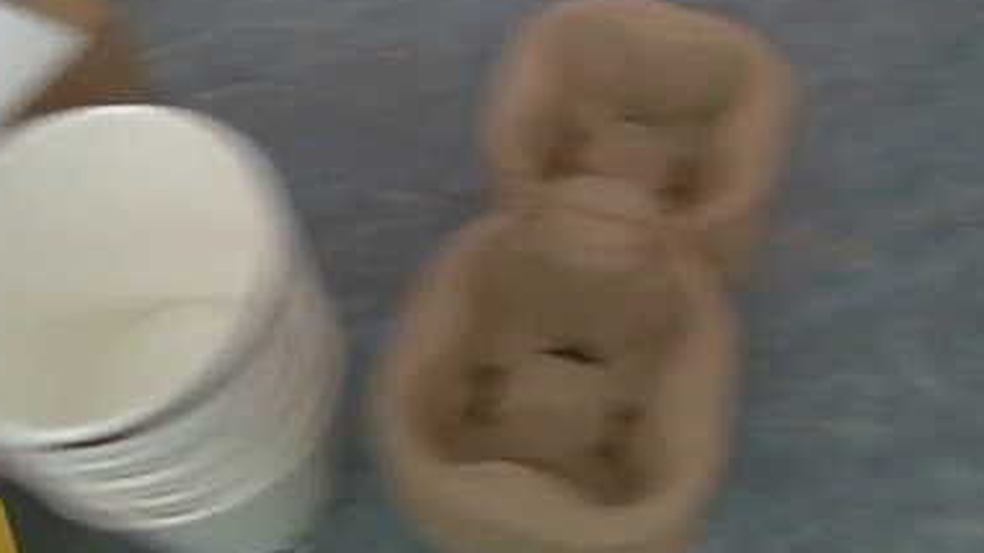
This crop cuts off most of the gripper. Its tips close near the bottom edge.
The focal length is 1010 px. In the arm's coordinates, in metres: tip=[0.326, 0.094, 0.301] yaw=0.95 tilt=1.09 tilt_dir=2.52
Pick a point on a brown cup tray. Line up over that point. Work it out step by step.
Brown cup tray: at (579, 375)
Going straight down, the gripper lands: below the picture
Error right in the picture ~ 0.021 m
Error up in the picture ~ 0.120 m
Picture right, in the arm's axes = (cos(yaw), sin(yaw)) = (cos(0.95), sin(0.95)) = (0.582, 0.813)
Picture up, in the arm's axes = (-sin(yaw), cos(yaw)) = (-0.813, 0.582)
Move = error right * picture right + error up * picture up = 0.021 * (0.582, 0.813) + 0.120 * (-0.813, 0.582) = (-0.085, 0.087) m
Target = tip + move = (0.326, 0.094) + (-0.085, 0.087) = (0.241, 0.181) m
Distance to move = sqrt((-0.085)**2 + 0.087**2) = 0.122 m
Lined up already (within 0.02 m)? 0.122 >= 0.02, so no
